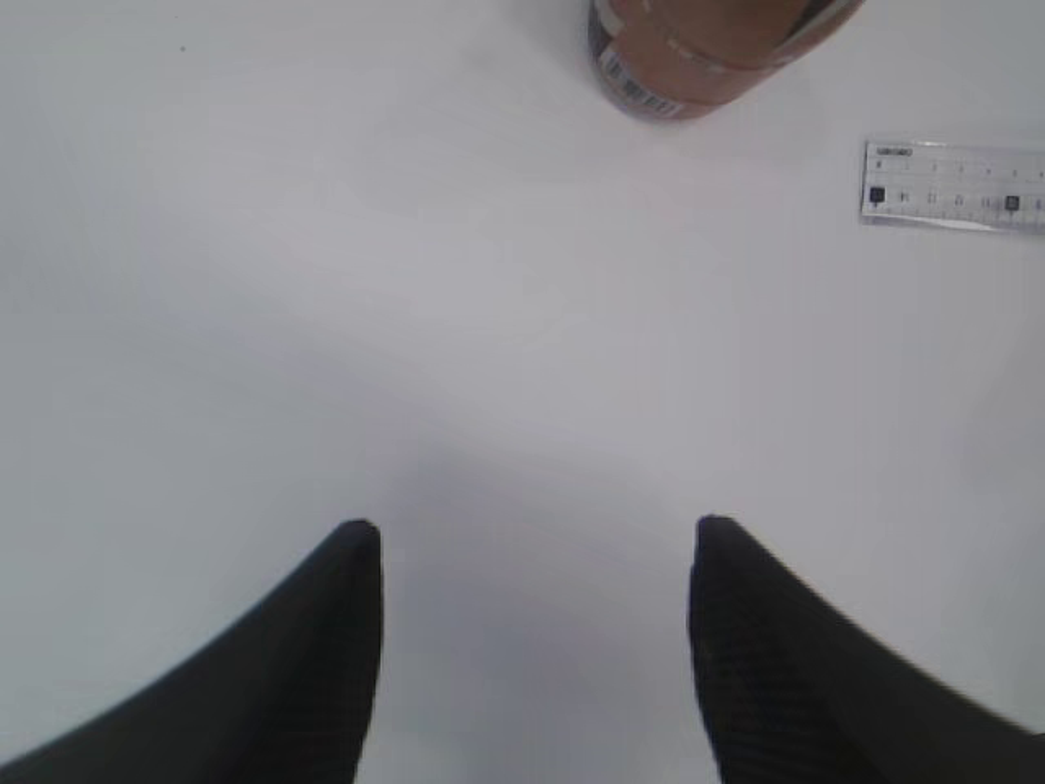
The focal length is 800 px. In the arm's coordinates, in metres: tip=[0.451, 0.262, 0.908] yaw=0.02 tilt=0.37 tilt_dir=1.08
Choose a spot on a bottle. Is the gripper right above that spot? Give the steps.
Bottle: at (673, 57)
Where the gripper would land: (451, 439)
Error right in the image: about 0.053 m
Error up in the image: about 0.109 m
Image right, in the arm's axes = (cos(yaw), sin(yaw)) = (cos(0.02), sin(0.02)) = (1.000, 0.020)
Image up, in the arm's axes = (-sin(yaw), cos(yaw)) = (-0.020, 1.000)
Move = error right * image right + error up * image up = 0.053 * (1.000, 0.020) + 0.109 * (-0.020, 1.000) = (0.051, 0.110) m
Goal = tip + move = (0.451, 0.262) + (0.051, 0.110) = (0.502, 0.372) m
Distance to move = sqrt(0.051^2 + 0.110^2) = 0.121 m
Lined up (within 0.02 m)? 0.121 >= 0.02, so no
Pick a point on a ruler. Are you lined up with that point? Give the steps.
Ruler: at (920, 183)
Where the gripper would land: (451, 439)
Error right in the image: about 0.165 m
Error up in the image: about 0.089 m
Image right, in the arm's axes = (cos(yaw), sin(yaw)) = (cos(0.02), sin(0.02)) = (1.000, 0.020)
Image up, in the arm's axes = (-sin(yaw), cos(yaw)) = (-0.020, 1.000)
Move = error right * image right + error up * image up = 0.165 * (1.000, 0.020) + 0.089 * (-0.020, 1.000) = (0.163, 0.092) m
Goal = tip + move = (0.451, 0.262) + (0.163, 0.092) = (0.614, 0.354) m
Distance to move = sqrt(0.163^2 + 0.092^2) = 0.187 m
Lined up (within 0.02 m)? 0.187 >= 0.02, so no
